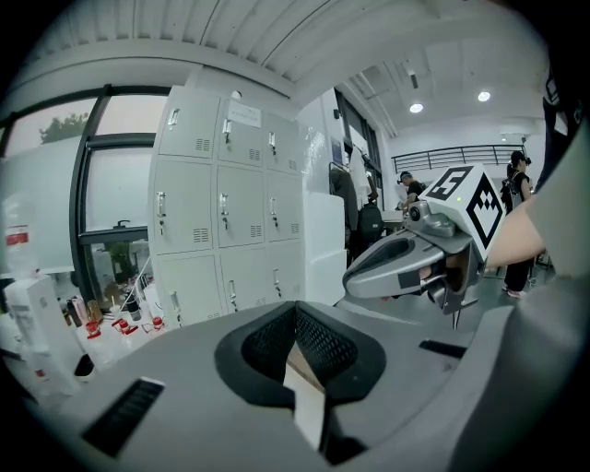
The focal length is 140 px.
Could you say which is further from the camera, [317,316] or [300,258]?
[300,258]

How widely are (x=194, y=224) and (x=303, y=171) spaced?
2.729 feet

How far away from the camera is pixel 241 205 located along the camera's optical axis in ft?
2.36

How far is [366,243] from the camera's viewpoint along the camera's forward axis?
1548mm

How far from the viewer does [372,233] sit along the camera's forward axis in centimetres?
148.6

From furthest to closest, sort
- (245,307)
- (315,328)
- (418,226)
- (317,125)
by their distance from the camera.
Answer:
1. (317,125)
2. (245,307)
3. (418,226)
4. (315,328)

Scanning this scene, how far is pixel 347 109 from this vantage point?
307.4cm

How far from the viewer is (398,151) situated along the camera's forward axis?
4.53 meters

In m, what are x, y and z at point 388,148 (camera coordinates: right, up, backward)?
(4.017, 3.683, -4.804)

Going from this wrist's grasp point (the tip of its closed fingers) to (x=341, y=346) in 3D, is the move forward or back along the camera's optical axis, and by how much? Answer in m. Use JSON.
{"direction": "back", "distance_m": 0.053}

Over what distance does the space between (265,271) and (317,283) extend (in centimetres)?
45.0

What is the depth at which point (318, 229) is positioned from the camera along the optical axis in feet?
3.50

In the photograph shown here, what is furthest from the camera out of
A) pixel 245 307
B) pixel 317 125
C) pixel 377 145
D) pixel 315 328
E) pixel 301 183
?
pixel 377 145

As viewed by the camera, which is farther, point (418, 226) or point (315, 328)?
point (418, 226)

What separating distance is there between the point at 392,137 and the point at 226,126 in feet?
23.14

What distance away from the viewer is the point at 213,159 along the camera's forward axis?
0.60 metres

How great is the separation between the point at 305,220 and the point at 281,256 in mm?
323

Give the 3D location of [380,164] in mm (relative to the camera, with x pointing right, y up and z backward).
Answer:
(3293, 2704, -4598)

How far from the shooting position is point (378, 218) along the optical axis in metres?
1.46

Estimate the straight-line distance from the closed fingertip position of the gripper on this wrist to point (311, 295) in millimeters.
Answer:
1047

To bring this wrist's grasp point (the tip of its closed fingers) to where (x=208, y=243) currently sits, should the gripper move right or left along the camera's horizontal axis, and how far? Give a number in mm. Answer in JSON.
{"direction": "left", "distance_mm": 430}

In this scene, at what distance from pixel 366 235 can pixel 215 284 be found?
1.52 m

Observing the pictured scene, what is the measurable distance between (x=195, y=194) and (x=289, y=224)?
1.928 feet

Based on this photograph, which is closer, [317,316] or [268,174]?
[317,316]

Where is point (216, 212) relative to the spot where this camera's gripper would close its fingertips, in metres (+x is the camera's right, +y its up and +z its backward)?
(-0.401, 0.161, -0.524)

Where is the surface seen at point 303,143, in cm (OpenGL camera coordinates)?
(6.9, 74.7, -102.7)

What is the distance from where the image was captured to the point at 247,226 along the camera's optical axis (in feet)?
2.45
